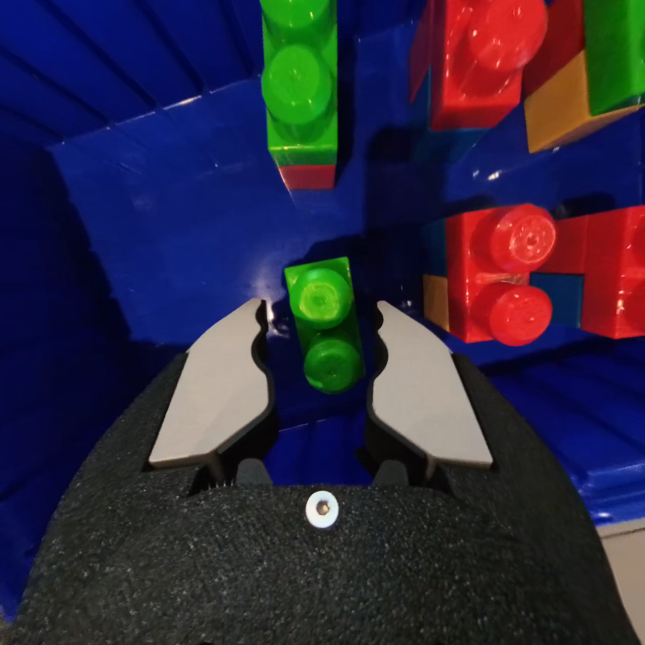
<question>What depth does the camera see the surface at 17,342 at in cm? Just the number.</question>
<answer>14.4</answer>
<question>Estimate depth: the blue bin located at 174,216. Measure in cm. Just the number.</question>
<answer>18.3</answer>
<question>So how far away from us is the green two-stud block located at 323,324 in this picture in cm? Just the number.</question>
<answer>11.7</answer>
<question>Which is closer to the camera if you compare the surface at 243,432 and the surface at 203,317?</question>
<answer>surface at 243,432</answer>
<question>From where this photo was taken, how far away is the surface at 391,457 in cm? Just the number.</question>
<answer>7.0</answer>
<question>Measure the straight-line distance from the surface at 203,317 to the green two-stud block located at 323,324. Measure in cm. Just the number.</question>
<answer>11.9</answer>
<question>From the camera, how far is the surface at 212,202 in cm? Just the number.</question>
<answer>18.1</answer>
<question>What's the 3D distance the surface at 160,265 to the blue bin located at 174,216 in cm? Just the number.</question>
<answer>3.5</answer>
